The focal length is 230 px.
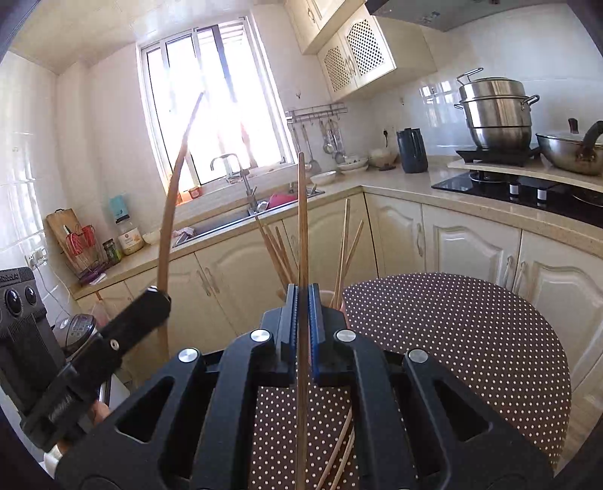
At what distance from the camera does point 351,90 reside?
1227mm

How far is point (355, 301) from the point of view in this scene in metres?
0.450

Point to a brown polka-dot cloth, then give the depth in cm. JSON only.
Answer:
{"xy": [452, 339], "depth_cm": 27.8}

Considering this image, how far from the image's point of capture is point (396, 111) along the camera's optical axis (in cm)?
133.2

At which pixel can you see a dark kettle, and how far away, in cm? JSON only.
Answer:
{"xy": [412, 150], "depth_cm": 98.5}

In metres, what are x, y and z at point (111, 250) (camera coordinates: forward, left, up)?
(1.033, 1.129, -0.104)

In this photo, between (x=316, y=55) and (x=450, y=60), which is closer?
(x=450, y=60)

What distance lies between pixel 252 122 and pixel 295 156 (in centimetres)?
39.2

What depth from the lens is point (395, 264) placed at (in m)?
1.048

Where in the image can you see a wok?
(568, 150)

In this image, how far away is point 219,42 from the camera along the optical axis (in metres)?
1.210

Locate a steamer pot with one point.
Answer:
(493,109)

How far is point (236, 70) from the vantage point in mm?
1336

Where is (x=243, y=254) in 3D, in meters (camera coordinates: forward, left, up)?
(0.996, 0.256, -0.095)

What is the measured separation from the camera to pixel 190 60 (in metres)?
1.205

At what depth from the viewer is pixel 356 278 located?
47.49 inches

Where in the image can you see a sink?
[225, 222]

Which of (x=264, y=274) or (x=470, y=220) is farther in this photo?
(x=264, y=274)

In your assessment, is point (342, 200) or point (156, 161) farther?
point (156, 161)

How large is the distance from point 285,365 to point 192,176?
160.1cm

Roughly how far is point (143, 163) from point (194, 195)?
429mm

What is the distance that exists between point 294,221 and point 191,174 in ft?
2.902
